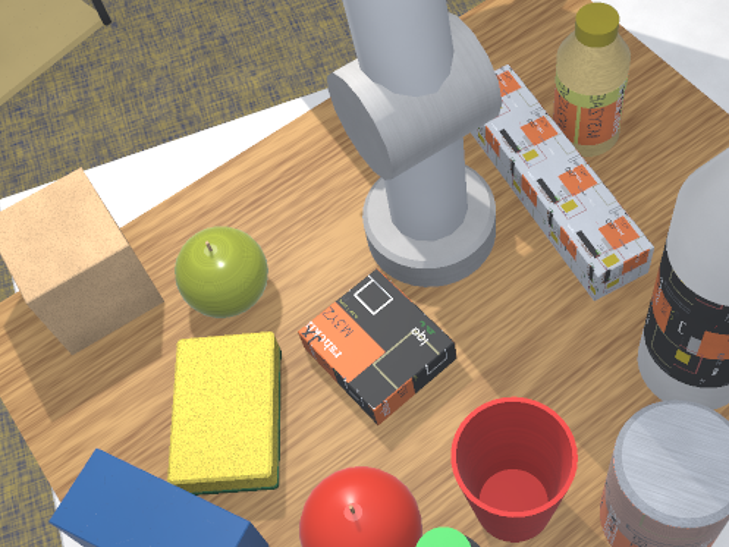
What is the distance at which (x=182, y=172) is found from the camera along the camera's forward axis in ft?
2.72

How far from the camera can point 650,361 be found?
65.6 centimetres

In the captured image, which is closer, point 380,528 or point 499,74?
point 380,528

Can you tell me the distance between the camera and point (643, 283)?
0.72m

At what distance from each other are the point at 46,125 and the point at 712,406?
1402mm

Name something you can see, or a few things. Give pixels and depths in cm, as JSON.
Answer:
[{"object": "sponge", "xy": [226, 414], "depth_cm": 68.2}, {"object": "cup", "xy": [514, 465], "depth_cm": 65.7}, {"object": "box", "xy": [377, 345], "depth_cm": 69.4}]

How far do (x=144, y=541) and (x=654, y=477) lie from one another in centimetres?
30.7

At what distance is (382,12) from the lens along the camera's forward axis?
54.1 cm

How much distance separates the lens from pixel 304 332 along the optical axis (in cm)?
70.6

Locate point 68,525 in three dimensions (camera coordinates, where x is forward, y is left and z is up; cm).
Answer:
(62.7, 18.4, -15.7)

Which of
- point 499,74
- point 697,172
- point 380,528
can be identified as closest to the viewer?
point 697,172

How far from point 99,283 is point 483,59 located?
1.015 feet

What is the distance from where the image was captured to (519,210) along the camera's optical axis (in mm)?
767

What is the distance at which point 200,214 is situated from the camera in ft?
2.63

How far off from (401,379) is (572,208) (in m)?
0.18

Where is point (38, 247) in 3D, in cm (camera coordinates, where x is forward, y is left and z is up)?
(70.4, 22.5, 1.8)

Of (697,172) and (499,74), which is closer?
(697,172)

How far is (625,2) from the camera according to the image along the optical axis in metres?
0.86
